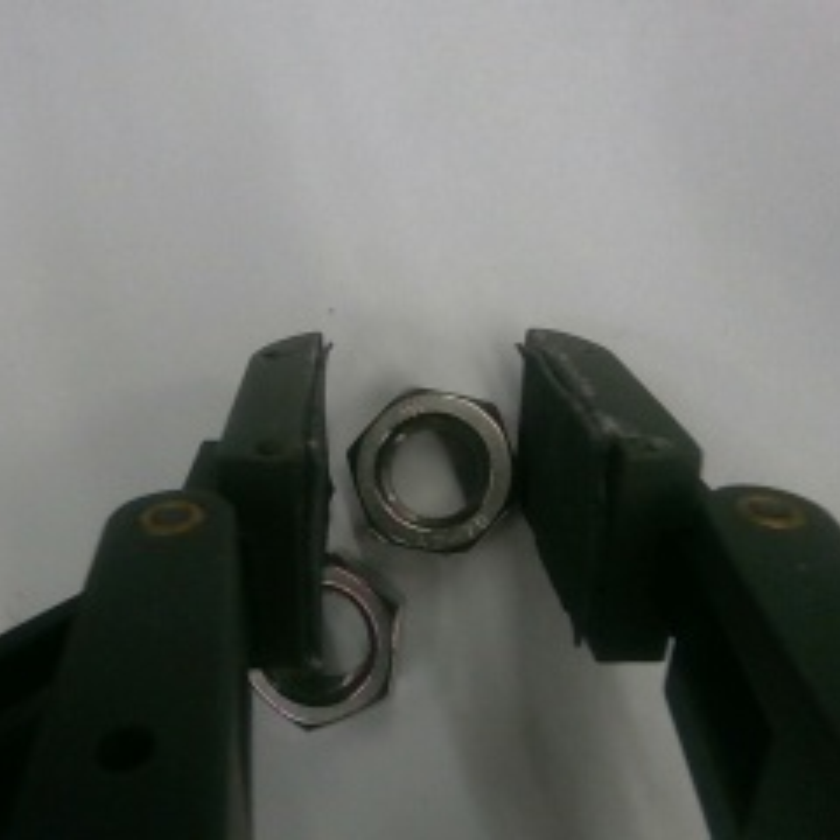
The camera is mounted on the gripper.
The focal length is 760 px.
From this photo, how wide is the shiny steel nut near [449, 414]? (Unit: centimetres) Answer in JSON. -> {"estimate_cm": 2.2}
